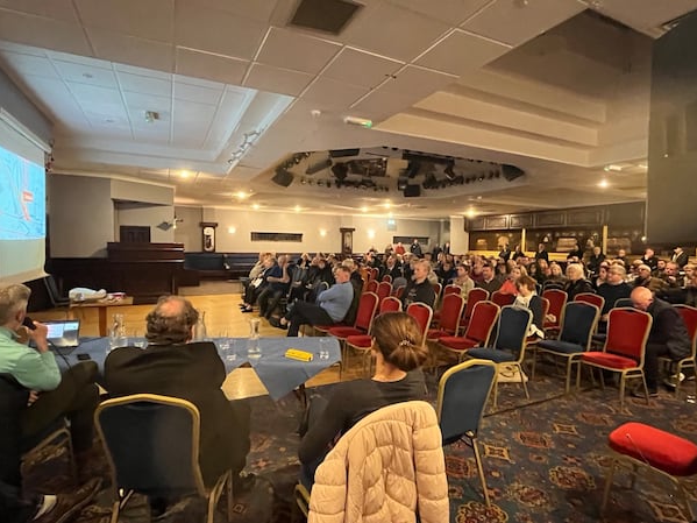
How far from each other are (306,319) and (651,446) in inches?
155

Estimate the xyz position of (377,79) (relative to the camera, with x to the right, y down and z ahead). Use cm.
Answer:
(27, -170, 360)

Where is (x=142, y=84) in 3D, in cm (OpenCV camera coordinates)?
(-243, -208, 457)

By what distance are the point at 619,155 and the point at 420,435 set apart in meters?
6.78

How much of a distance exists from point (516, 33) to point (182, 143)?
643 cm

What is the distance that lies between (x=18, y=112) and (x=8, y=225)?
5.06ft

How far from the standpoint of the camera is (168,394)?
1.75m

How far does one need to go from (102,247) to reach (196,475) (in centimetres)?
922

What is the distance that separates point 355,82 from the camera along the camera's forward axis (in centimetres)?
368

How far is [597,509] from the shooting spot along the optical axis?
2263mm

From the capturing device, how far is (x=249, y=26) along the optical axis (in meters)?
2.80

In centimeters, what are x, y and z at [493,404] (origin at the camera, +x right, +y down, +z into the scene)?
(138, 136, 364)

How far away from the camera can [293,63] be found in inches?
131

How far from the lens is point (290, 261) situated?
8.77m

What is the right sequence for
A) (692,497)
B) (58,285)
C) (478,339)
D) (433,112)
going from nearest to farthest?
(692,497)
(478,339)
(433,112)
(58,285)

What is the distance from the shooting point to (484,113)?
17.6 feet

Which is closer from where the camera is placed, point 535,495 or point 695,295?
point 535,495

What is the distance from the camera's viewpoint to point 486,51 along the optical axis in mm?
3022

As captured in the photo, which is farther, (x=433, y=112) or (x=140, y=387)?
(x=433, y=112)

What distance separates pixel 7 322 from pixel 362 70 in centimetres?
308

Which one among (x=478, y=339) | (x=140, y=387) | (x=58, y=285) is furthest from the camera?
(x=58, y=285)

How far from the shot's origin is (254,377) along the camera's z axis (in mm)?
4226

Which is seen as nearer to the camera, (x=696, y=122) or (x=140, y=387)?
(x=696, y=122)
